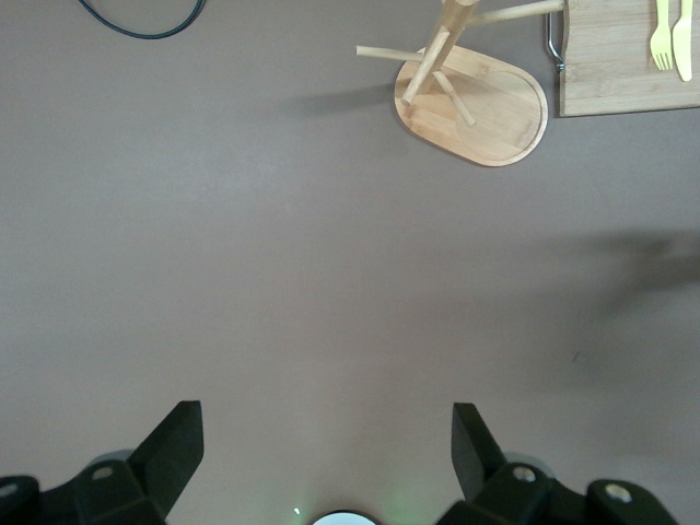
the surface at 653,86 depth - 56.8 cm.
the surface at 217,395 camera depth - 68.2 cm.
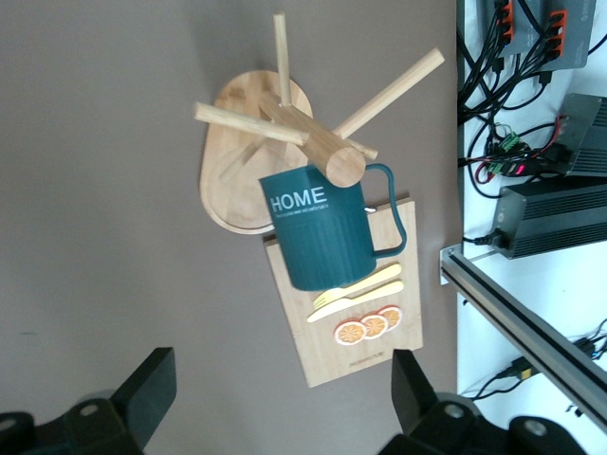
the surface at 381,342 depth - 68.9 cm.
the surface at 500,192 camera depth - 63.1 cm.
